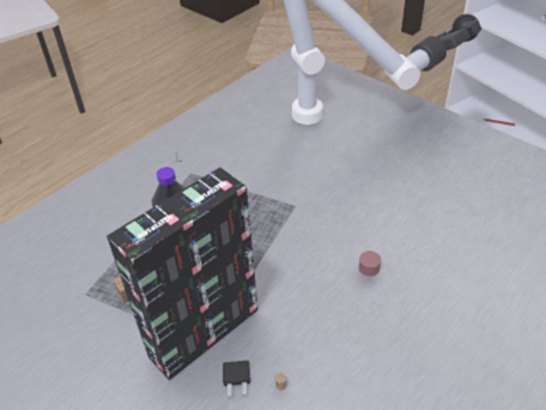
(1) Between pixel (483, 393) and the cylinder at (369, 263), which is nearer the lens?
(a) pixel (483, 393)
(b) the cylinder at (369, 263)
Solution: (a) pixel (483, 393)
(2) Between pixel (292, 109) and the plug at (236, 375), which is nearer the lens?
(a) the plug at (236, 375)
(b) pixel (292, 109)
Solution: (a) the plug at (236, 375)
(3) Between pixel (177, 333) and pixel (460, 18), which is nearer the lens?
(a) pixel (460, 18)
(b) pixel (177, 333)
Solution: (b) pixel (177, 333)
